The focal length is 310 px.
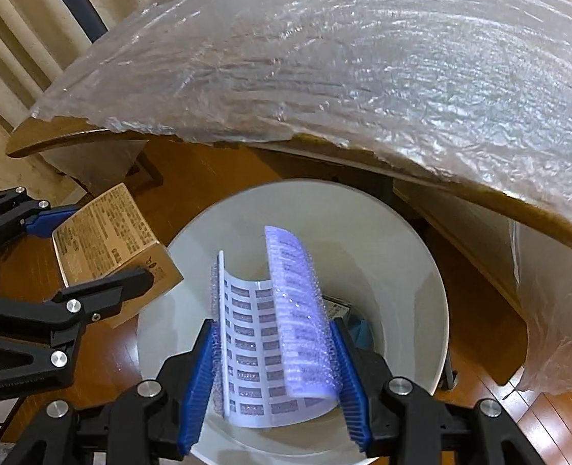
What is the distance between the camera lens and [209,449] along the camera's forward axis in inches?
8.06

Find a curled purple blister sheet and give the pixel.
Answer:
(277, 334)

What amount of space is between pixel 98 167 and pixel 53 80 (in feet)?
3.34

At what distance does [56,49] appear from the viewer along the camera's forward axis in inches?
34.15

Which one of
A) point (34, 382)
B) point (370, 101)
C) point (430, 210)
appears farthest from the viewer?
point (430, 210)

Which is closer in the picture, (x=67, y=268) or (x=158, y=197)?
(x=67, y=268)

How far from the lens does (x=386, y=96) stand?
12.6cm

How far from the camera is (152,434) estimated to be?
0.06 m

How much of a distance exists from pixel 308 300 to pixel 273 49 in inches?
5.77

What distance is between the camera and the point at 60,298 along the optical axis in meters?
0.10

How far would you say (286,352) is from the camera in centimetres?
8.9

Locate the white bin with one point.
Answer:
(391, 237)

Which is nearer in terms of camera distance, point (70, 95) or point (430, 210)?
point (70, 95)

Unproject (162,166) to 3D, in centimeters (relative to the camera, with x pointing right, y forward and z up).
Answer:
(-64.9, 155.5, 35.5)

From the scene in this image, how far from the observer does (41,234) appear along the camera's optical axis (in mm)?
146

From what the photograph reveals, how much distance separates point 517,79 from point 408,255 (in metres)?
0.16

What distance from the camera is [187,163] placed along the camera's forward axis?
151.6cm

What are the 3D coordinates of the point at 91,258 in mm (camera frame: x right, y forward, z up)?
(-95, 133, -11)

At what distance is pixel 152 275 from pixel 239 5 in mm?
249
